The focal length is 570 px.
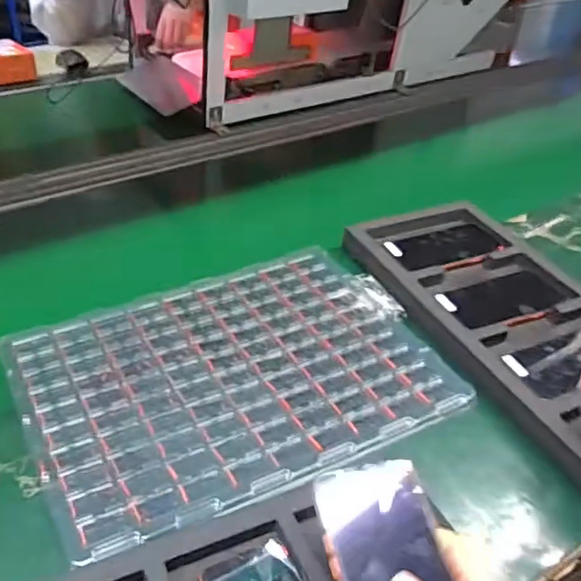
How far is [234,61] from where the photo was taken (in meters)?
1.225

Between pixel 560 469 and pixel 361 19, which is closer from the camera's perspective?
pixel 560 469

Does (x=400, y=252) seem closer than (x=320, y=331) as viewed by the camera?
No

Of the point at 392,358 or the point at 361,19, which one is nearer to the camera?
the point at 392,358

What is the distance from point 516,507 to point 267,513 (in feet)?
0.787

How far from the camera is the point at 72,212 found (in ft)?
5.004

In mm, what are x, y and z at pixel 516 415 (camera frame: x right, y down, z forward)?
(228, 132, 638)

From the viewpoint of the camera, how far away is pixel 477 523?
54.1 centimetres

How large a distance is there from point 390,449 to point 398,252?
338 mm

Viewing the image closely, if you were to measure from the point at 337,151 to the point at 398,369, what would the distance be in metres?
1.014

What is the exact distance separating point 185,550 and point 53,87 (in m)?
1.180

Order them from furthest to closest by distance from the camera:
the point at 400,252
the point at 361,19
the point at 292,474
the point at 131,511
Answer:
the point at 361,19, the point at 400,252, the point at 292,474, the point at 131,511

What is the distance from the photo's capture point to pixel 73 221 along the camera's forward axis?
60.33 inches

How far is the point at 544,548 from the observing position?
53.5cm

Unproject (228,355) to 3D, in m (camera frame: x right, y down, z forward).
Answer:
(-0.077, 0.075, 0.651)

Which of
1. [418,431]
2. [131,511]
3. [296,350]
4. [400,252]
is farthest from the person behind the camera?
[400,252]

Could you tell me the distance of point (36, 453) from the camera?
1.680 ft

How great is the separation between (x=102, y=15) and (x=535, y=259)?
1.482 m

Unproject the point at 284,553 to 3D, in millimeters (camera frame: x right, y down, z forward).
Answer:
(-8, 215, 462)

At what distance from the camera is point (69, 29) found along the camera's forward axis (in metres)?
1.561

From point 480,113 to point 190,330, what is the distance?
1.808 metres

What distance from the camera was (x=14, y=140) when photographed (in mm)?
1301

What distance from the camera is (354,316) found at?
74.1cm
